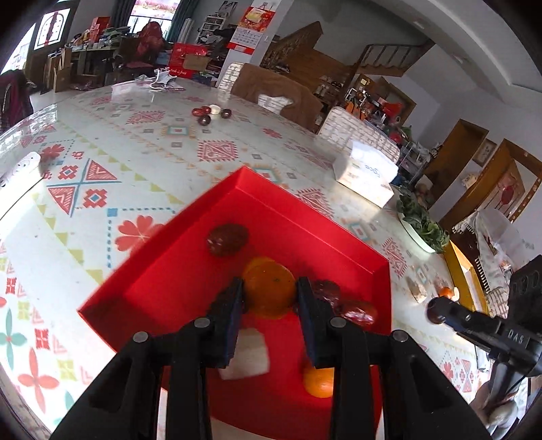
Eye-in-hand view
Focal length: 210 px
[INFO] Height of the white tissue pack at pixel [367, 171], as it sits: 9.1cm
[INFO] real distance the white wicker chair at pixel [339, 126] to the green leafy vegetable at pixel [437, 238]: 63.7cm
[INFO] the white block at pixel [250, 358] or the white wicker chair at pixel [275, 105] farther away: the white wicker chair
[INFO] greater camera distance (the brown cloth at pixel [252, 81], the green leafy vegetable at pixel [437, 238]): the brown cloth
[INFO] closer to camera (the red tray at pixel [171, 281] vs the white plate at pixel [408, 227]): the red tray
